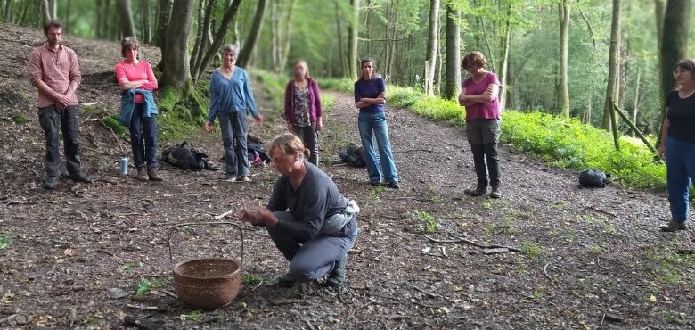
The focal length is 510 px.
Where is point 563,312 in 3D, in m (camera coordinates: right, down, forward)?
(1.59, 1.08, 3.74)

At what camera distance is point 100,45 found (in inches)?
558

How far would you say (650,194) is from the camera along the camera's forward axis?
745cm

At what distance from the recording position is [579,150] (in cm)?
974

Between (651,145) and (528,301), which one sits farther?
(651,145)

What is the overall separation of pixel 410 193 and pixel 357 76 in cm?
204

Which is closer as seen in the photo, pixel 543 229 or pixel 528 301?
pixel 528 301

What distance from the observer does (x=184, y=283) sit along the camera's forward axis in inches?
129

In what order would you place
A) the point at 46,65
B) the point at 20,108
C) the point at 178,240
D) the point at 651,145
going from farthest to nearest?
the point at 651,145 → the point at 20,108 → the point at 46,65 → the point at 178,240

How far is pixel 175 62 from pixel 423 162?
15.0ft

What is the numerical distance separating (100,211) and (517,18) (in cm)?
1239

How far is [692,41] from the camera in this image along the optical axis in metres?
13.0

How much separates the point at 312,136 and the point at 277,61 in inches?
201

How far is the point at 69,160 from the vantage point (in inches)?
243

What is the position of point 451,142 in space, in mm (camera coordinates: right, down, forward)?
(2147, -470, 10508)

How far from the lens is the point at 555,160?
962 cm

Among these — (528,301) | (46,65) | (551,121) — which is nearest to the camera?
(528,301)

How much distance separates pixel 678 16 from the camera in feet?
16.1

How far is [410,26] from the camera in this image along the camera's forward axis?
8.25 metres

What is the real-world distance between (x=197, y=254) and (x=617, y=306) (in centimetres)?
343

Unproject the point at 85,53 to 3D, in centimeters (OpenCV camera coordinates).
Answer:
(-619, -264, 1199)

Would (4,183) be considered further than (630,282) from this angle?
Yes

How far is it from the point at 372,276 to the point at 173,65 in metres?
6.12
